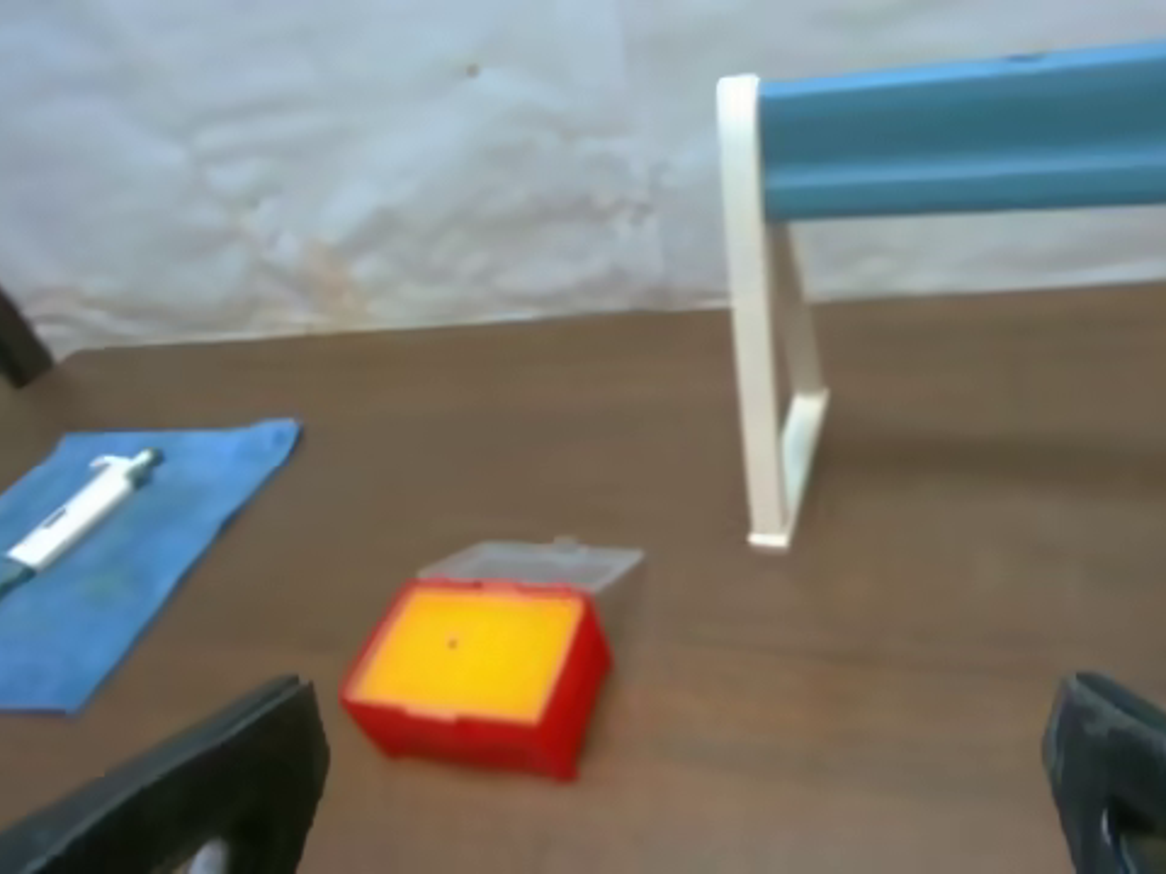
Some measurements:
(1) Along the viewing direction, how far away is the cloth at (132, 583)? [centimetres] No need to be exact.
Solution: 62 centimetres.
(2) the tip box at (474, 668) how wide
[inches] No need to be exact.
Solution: 5 inches.
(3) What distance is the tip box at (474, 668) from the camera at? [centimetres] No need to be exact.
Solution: 42 centimetres.
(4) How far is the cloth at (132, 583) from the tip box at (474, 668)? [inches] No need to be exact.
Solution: 15 inches.
